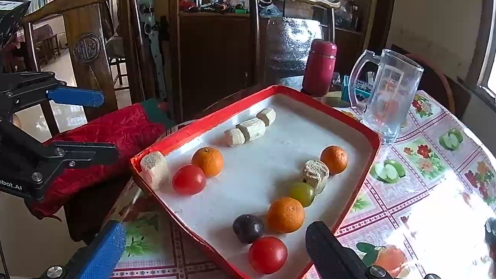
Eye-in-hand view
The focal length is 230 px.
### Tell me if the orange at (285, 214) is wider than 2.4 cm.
Yes.

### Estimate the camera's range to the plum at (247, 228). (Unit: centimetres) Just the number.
19.3

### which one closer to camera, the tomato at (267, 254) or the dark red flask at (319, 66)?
tomato

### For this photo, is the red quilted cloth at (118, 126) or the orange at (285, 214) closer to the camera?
orange

